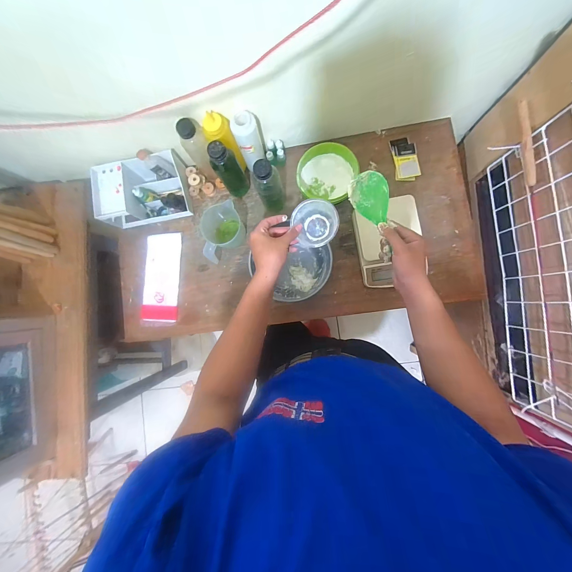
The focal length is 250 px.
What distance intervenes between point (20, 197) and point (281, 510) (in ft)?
3.367

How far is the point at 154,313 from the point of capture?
2.343 ft

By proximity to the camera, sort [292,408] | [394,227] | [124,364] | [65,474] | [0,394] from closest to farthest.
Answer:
1. [292,408]
2. [394,227]
3. [0,394]
4. [65,474]
5. [124,364]

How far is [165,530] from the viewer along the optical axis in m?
0.178

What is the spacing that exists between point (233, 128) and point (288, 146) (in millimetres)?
195

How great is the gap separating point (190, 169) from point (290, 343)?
2.556ft

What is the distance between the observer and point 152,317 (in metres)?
0.713

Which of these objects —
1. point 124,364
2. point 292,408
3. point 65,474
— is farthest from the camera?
point 124,364

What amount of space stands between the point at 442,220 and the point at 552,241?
0.215m

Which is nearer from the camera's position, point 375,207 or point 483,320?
point 375,207

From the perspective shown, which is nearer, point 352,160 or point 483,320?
point 352,160

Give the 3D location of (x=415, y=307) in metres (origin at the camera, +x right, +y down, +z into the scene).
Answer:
(0.237, 0.038, 0.464)

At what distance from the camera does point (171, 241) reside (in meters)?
0.728

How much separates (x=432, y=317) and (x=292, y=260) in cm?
37.6

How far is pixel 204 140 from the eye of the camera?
61.0cm

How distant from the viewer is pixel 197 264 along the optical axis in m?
0.727

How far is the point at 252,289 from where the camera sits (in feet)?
1.495

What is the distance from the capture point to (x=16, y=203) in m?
0.725

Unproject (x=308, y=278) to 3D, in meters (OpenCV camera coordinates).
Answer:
(0.061, -0.021, 0.689)

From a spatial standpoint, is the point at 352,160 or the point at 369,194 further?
the point at 352,160

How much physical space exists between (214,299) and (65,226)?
449 mm

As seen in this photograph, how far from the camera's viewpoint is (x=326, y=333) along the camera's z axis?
1376mm

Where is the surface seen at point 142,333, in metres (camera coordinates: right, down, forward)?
(-0.422, 0.137, 0.738)
